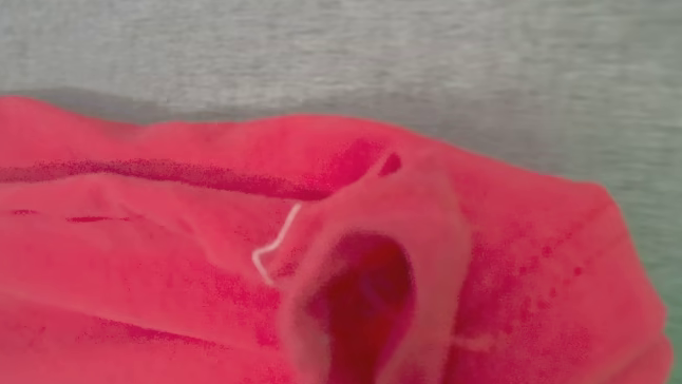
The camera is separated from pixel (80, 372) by 6.6 in.
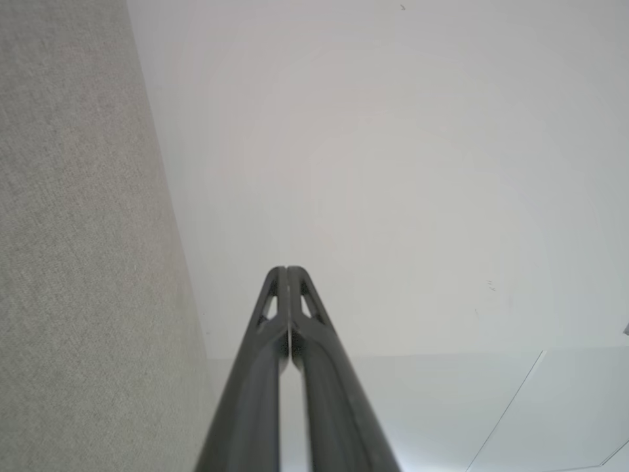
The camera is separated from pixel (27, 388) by 6.1 in.
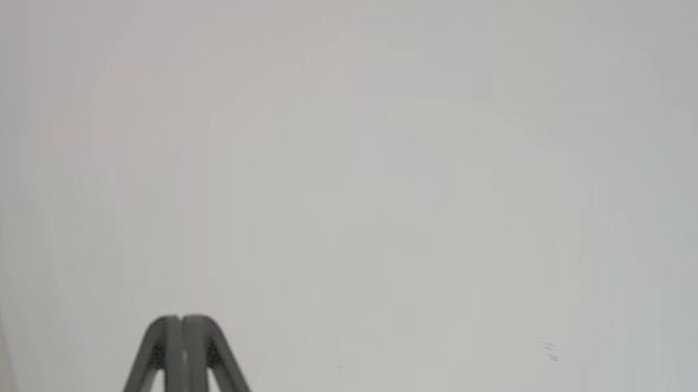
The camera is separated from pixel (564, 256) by 26.3 in.
